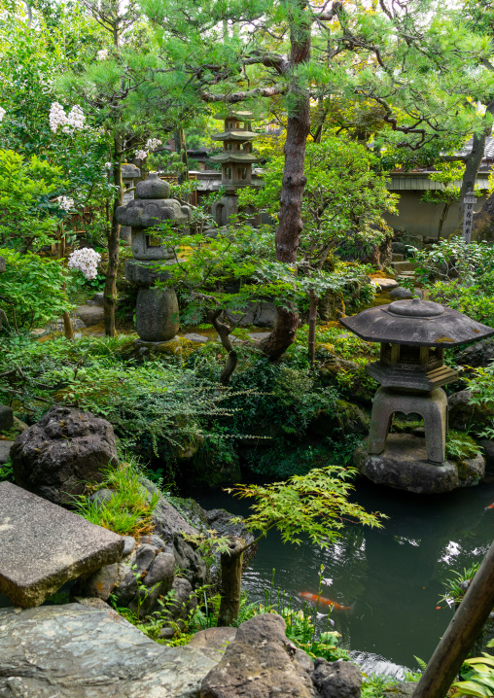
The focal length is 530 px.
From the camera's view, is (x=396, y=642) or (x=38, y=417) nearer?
(x=396, y=642)

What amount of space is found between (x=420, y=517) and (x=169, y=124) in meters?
7.30

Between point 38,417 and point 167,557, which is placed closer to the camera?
point 167,557

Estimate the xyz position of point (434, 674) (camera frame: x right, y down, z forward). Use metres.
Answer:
(0.74, 1.29, 2.09)

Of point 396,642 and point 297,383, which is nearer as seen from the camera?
point 396,642

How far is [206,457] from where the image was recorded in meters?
7.00

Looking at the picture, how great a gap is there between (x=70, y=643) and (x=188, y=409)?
3.23 metres

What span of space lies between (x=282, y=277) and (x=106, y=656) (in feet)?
14.5

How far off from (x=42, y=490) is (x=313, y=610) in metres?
2.65

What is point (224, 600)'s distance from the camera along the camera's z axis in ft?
11.4

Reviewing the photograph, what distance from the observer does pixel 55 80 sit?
7.15m

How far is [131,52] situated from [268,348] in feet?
14.2

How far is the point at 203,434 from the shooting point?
21.9 ft

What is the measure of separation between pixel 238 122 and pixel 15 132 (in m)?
9.10

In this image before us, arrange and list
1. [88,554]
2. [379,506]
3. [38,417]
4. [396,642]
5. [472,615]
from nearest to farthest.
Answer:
1. [472,615]
2. [88,554]
3. [396,642]
4. [38,417]
5. [379,506]

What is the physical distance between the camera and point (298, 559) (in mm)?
5707

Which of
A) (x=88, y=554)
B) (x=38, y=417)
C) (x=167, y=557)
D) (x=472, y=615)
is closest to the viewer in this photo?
(x=472, y=615)

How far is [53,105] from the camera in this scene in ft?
22.6

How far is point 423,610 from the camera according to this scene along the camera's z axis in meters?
5.06

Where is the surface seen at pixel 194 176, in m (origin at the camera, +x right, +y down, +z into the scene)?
(-2.13, -7.07, 21.62)

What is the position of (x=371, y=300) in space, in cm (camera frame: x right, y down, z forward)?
(283, -109, 1196)

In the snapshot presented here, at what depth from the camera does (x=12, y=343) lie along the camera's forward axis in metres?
5.65

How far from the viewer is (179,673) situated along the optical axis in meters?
2.29
